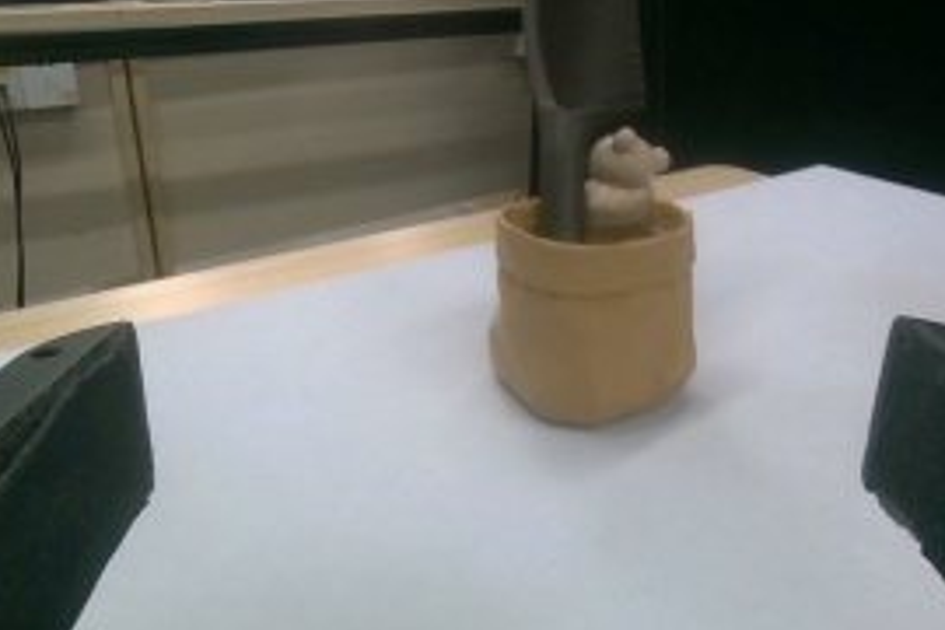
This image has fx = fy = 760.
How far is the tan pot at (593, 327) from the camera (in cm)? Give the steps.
Physical size ≈ 7.5 cm
Edges: (498, 315), (691, 315)
Size in the image = 691 − 498 = 193 px
Depth = focal length × physical size ÷ size in the image = 760 × 7.5 ÷ 193 = 29.5 cm
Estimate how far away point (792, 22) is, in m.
1.10
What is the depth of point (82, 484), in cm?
7.6
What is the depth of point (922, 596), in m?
0.22
